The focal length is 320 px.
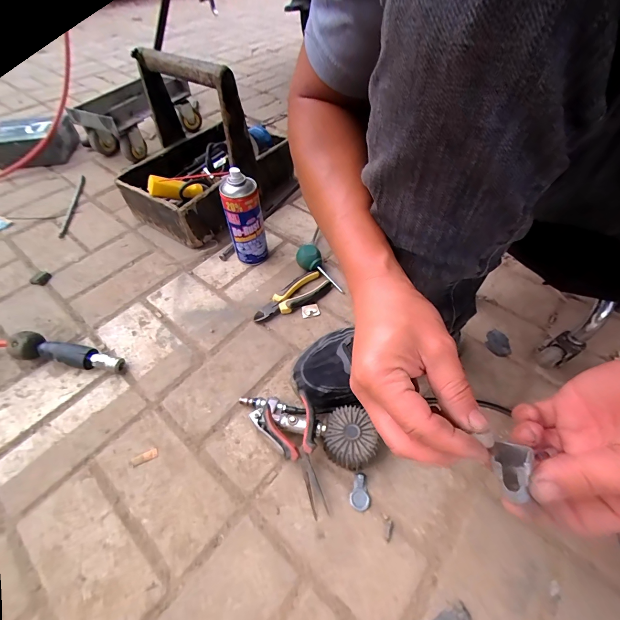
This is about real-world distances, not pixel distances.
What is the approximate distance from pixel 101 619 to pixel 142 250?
0.575 m

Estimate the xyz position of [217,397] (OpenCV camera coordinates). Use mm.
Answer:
(-136, 129, 476)

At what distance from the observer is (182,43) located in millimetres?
1302

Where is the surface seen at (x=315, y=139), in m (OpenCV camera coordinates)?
(0.005, -0.155, 0.293)

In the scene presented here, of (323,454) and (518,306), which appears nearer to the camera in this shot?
(323,454)

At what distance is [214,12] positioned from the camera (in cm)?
135.8

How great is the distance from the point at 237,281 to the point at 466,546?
0.518 m

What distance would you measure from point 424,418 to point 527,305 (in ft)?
1.642

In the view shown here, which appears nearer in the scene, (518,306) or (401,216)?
(401,216)

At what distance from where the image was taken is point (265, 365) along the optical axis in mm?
507

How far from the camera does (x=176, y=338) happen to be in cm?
53.7

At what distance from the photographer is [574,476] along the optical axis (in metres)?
0.177

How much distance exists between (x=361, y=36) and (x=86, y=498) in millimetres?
560

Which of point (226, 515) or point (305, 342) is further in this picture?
point (305, 342)

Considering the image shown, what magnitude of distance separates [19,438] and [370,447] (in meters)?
0.475

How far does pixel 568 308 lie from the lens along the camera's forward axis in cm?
55.8

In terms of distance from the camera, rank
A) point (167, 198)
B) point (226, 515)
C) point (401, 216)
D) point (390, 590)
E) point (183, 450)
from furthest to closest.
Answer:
point (167, 198) → point (183, 450) → point (226, 515) → point (390, 590) → point (401, 216)

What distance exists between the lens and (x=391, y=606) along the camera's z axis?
1.078 feet

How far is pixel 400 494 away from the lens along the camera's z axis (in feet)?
1.279

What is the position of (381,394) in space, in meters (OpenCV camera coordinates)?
(0.043, 0.051, 0.194)

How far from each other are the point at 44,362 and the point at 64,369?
0.049m

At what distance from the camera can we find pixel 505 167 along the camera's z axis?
18.2 cm

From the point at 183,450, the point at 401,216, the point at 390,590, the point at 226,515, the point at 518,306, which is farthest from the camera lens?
the point at 518,306
